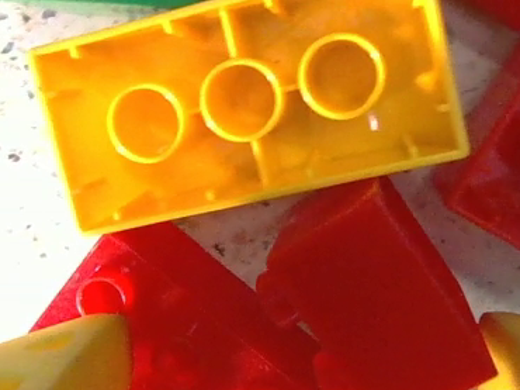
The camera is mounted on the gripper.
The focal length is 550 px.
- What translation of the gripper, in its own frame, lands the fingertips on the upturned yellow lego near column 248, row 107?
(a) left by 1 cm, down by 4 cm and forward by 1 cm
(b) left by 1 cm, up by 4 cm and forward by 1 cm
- b
